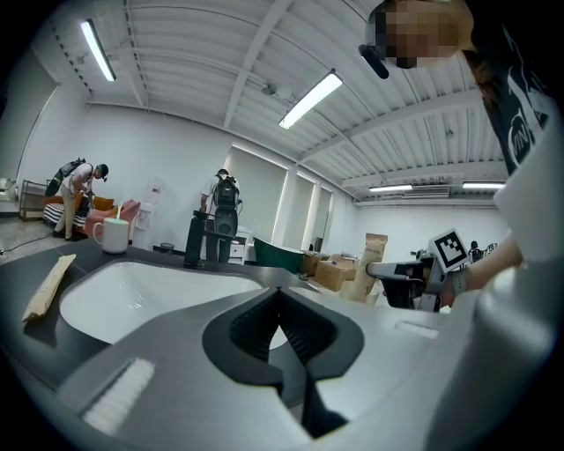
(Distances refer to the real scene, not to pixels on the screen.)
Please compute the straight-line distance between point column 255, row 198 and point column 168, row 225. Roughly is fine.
190 centimetres.
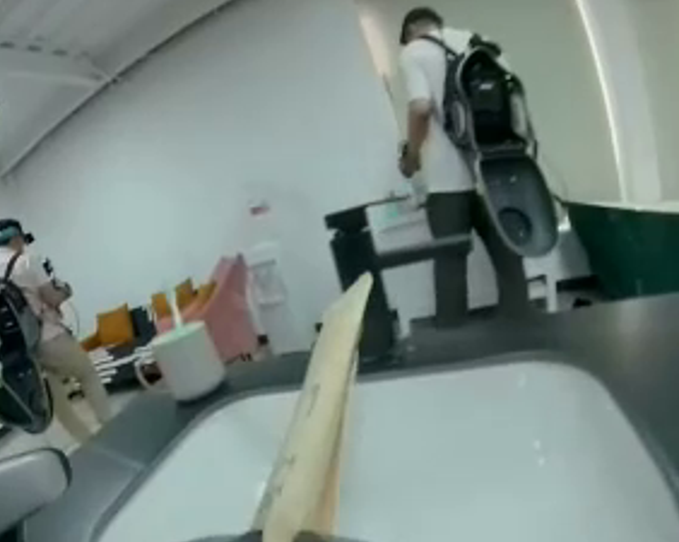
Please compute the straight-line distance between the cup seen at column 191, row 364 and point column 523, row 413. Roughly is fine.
40 centimetres.
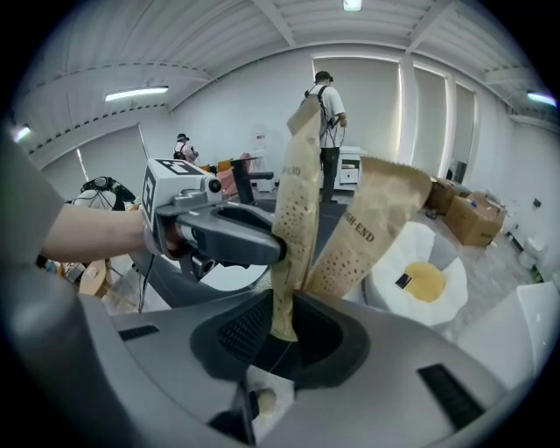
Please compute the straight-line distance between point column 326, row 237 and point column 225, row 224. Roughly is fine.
30 centimetres.
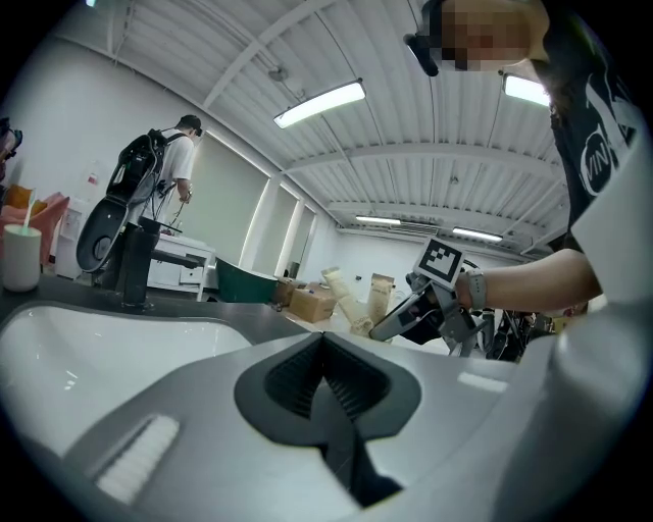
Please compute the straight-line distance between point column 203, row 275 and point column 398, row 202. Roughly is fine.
406 centimetres.
